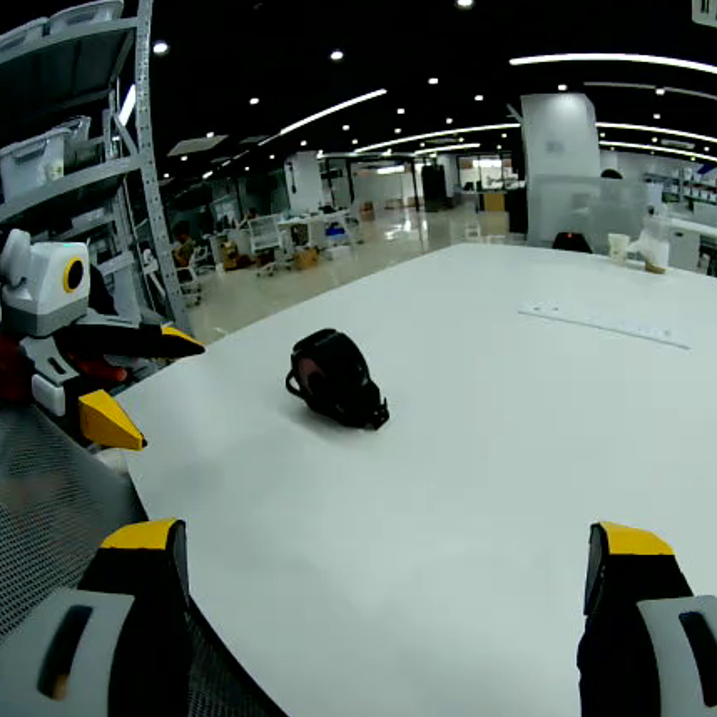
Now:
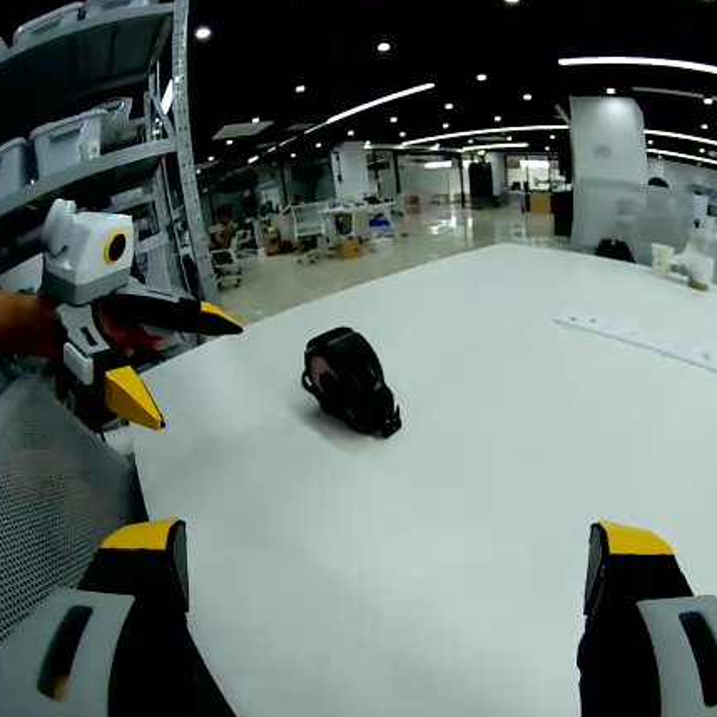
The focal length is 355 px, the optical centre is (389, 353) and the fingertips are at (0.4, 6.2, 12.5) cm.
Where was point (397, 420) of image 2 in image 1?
[385, 412]
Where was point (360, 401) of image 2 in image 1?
[348, 398]
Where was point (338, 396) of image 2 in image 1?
[326, 396]
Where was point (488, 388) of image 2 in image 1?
[466, 378]
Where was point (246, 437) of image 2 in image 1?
[236, 444]
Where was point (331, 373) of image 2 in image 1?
[320, 372]
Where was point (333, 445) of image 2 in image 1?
[324, 443]
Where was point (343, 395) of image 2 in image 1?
[331, 393]
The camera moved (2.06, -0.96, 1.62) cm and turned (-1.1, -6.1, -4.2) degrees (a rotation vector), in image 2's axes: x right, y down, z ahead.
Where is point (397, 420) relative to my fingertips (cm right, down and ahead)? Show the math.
Same point in image 1: (385, 412)
Lens distortion: small
Without the rotation = (385, 412) rotated by (1.1, 6.1, 4.2) degrees = (419, 406)
Shift in x = 419 − 397 = 22 px
Pixels from centre = 419 − 389 = 30 px
Depth = (focal length × move right − pixels from centre × move ahead) ÷ shift = (355 × 2.06 − 30 × 1.62) ÷ 22 = (731.3 − 48.6) ÷ 22 = 682.7 ÷ 22 = 31.0 cm
Right of the camera = (x − centre x) × depth ÷ focal length = (397 − 389) × 31.0 ÷ 355 = 0.7 cm
Down from the camera = (y − centre y) × depth ÷ focal length = (420 − 353) × 31.0 ÷ 355 = 5.9 cm
From the fingertips = (right, down, depth) − fingertips = (0.7, 5.9, 31.0) − (0.4, 6.2, 12.5) = (0.3, -0.3, 18.5) cm
Between the fingers? no
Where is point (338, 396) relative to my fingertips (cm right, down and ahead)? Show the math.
Same point in image 1: (326, 396)
Lens distortion: small
Without the rotation = (326, 396) rotated by (1.1, 6.1, 4.2) degrees = (362, 385)
Shift in x = 362 − 338 = 24 px
Pixels from centre = 362 − 389 = -27 px
Depth = (focal length × move right − pixels from centre × move ahead) ÷ shift = (355 × 2.06 − (-27) × 1.62) ÷ 24 = (731.3 − (-43.74)) ÷ 24 = 775.04 ÷ 24 = 32.3 cm
Right of the camera = (x − centre x) × depth ÷ focal length = (338 − 389) × 32.3 ÷ 355 = -4.6 cm
Down from the camera = (y − centre y) × depth ÷ focal length = (396 − 353) × 32.3 ÷ 355 = 3.9 cm
From the fingertips = (right, down, depth) − fingertips = (-4.6, 3.9, 32.3) − (0.4, 6.2, 12.5) = (-5.0, -2.3, 19.8) cm
Between the fingers? no
